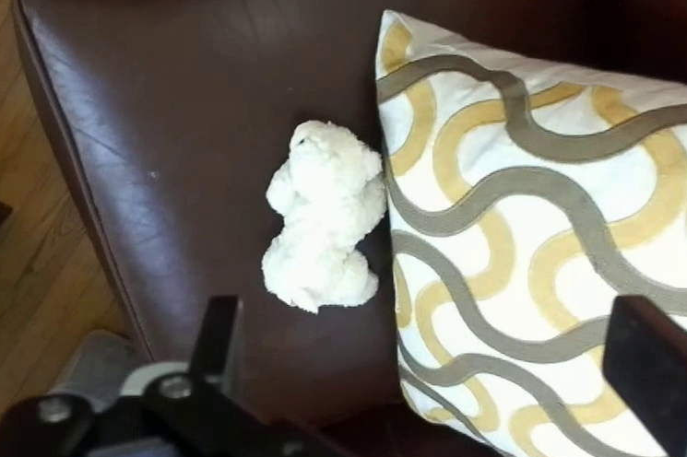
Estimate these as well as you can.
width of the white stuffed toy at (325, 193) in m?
0.088 m
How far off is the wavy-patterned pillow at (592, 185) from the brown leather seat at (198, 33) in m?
0.341 m
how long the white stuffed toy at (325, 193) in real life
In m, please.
0.162 m
